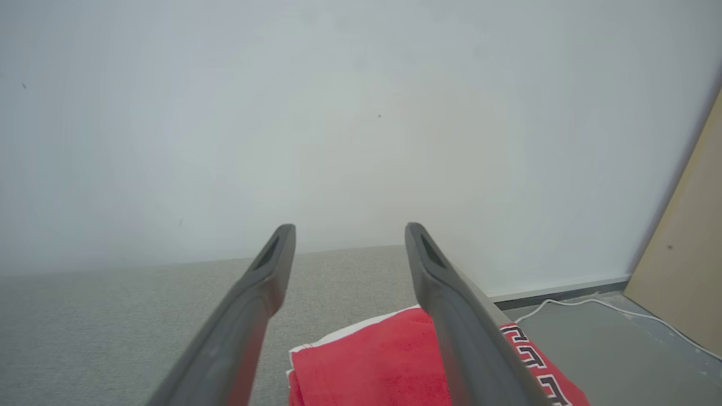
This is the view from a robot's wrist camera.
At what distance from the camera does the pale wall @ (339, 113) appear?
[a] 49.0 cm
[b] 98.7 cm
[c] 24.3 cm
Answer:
a
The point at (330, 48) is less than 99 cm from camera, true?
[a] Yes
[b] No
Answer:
a
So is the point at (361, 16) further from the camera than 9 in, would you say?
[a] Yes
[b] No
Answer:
a
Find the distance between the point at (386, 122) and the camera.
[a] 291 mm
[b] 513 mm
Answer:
b
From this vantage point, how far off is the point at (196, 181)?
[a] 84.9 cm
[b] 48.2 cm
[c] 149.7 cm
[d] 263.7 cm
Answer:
b
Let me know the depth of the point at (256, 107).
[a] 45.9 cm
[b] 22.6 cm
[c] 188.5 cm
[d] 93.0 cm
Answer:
a
